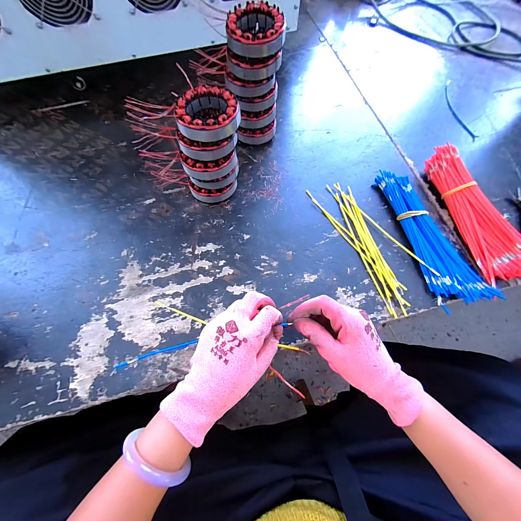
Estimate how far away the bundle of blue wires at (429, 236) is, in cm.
39.4
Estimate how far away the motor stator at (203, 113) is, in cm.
32.1
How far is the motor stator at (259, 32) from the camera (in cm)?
34.9
